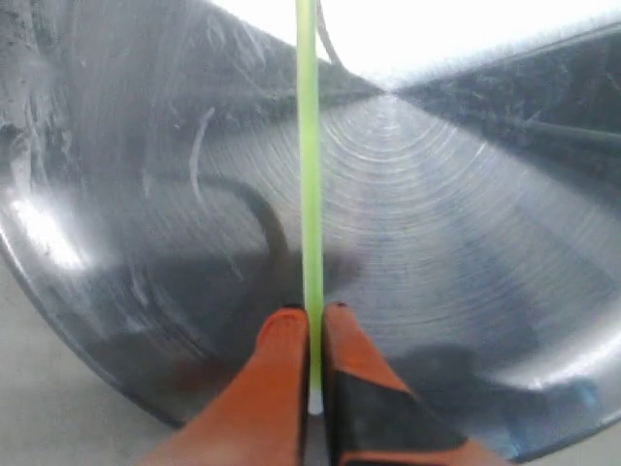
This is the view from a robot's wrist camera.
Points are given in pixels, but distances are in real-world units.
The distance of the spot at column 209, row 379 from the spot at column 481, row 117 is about 13 centimeters.
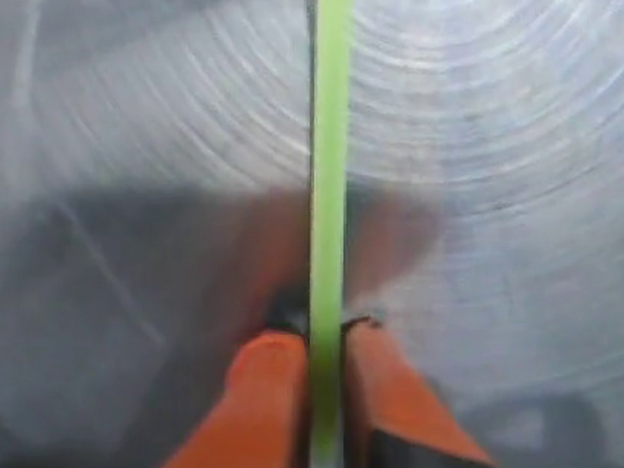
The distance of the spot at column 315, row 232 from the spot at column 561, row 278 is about 4 centimeters.
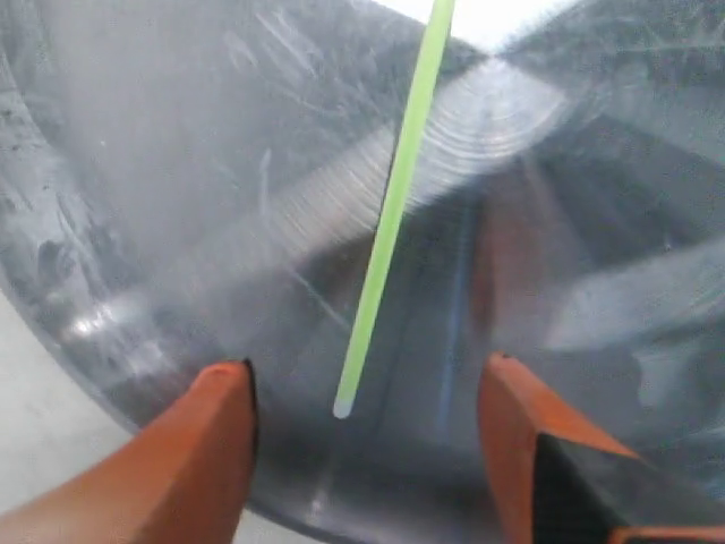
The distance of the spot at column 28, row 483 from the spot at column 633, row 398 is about 19 centimeters.
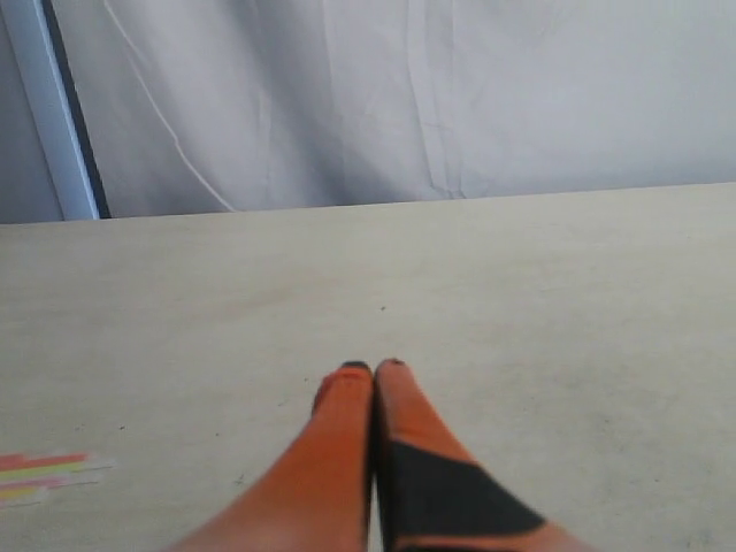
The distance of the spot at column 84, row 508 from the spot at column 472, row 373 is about 26 centimeters.
